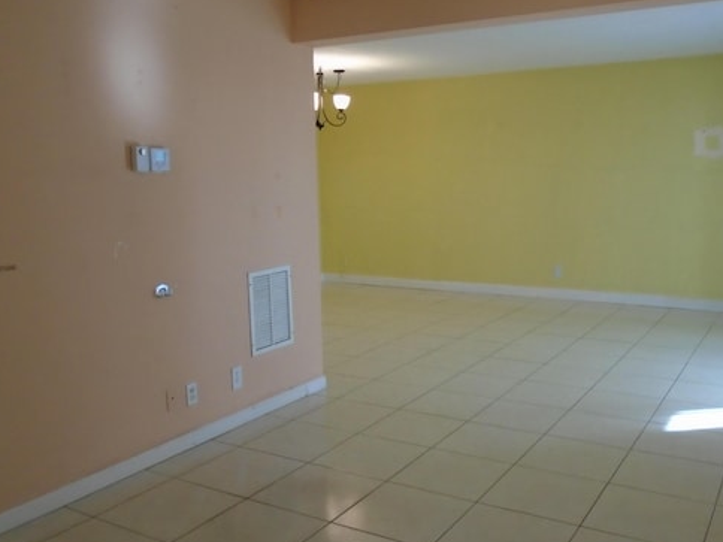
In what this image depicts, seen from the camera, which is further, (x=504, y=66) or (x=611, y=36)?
(x=504, y=66)

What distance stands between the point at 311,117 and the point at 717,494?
291cm

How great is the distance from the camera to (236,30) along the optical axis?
11.9 ft

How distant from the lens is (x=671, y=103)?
21.0 ft

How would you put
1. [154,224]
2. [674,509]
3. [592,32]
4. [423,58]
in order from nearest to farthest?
[674,509], [154,224], [592,32], [423,58]

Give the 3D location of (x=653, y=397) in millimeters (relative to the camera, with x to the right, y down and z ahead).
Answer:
(1762, 766, 4096)

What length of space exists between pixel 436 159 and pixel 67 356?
18.0 ft

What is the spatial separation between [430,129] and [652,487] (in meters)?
5.41

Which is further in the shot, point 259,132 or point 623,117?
point 623,117

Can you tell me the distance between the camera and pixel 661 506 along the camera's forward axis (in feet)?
9.14

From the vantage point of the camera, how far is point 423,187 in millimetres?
7876

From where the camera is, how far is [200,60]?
345 cm

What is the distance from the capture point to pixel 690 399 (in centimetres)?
405

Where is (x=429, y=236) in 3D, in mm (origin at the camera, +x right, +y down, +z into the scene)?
(780, -392, 7899)

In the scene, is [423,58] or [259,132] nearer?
[259,132]

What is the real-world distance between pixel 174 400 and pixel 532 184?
489 centimetres

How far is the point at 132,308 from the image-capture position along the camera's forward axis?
10.4ft

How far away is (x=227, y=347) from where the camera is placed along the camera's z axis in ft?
12.2

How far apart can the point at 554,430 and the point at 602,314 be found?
3.09m

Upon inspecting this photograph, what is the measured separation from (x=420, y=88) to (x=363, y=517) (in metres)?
5.84

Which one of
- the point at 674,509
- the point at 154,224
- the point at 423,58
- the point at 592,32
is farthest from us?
the point at 423,58

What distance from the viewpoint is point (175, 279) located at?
11.1ft

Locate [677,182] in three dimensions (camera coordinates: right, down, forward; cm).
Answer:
(300, -84, 645)
